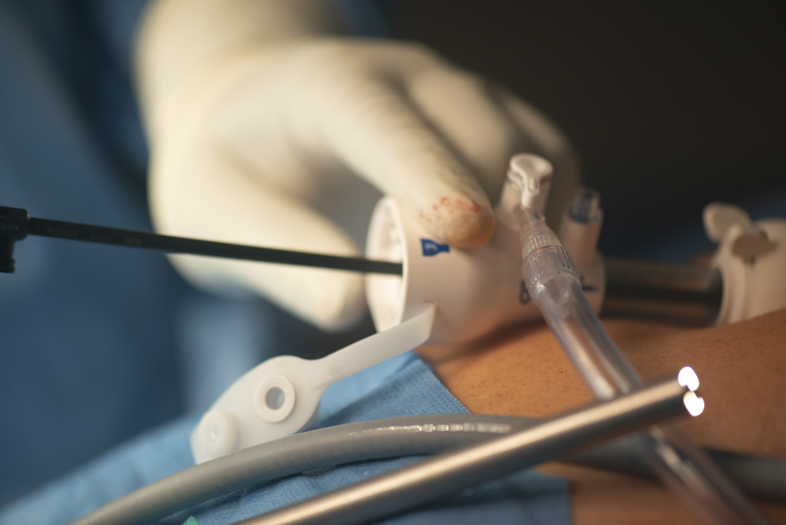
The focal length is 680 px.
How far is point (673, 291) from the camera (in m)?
0.224
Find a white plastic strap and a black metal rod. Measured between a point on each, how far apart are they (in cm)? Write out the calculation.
White plastic strap: at (372, 350), depth ~ 18.5 cm
Black metal rod: at (203, 248), depth ~ 18.6 cm
Difference across the image ~ 5.4 cm
Depth difference = 18.6 - 18.5 = 0.1 cm
Distance = sqrt(difference across the image**2 + depth difference**2) = sqrt(5.4**2 + 0.1**2) = 5.4 cm
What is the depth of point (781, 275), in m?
0.209
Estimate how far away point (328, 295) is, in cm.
23.8
